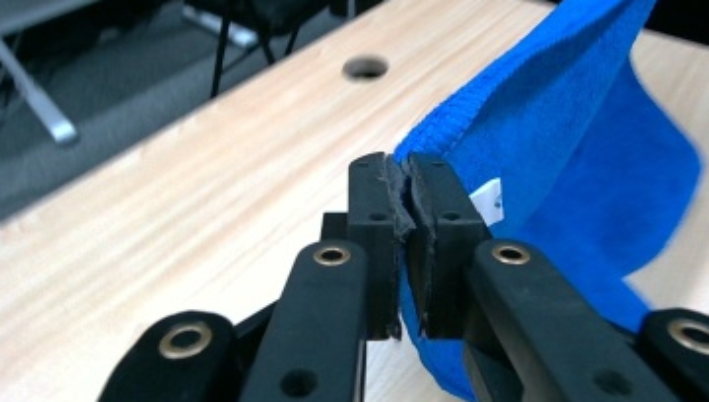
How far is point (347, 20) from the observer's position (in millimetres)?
1794

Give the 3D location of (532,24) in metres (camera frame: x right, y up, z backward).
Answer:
(0.214, 0.212, -0.505)

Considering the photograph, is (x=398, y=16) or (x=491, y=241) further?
(x=398, y=16)

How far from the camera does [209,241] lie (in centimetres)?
32.4

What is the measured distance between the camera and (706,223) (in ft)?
0.984

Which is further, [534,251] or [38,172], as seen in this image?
[38,172]

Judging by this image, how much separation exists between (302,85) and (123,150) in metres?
1.216

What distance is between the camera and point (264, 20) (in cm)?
108.6

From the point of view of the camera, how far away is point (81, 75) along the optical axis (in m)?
1.766

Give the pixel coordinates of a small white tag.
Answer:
[487, 200]

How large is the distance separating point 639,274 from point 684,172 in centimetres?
9.5

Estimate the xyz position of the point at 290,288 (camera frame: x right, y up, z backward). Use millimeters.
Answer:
(-10, -14, -68)

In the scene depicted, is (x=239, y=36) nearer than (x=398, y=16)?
No

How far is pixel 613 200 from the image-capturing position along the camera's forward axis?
0.304 m

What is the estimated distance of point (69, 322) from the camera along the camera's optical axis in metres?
0.288

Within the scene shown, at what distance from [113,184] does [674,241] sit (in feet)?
1.453

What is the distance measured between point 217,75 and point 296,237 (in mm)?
1162

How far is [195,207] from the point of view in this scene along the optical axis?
0.347 m
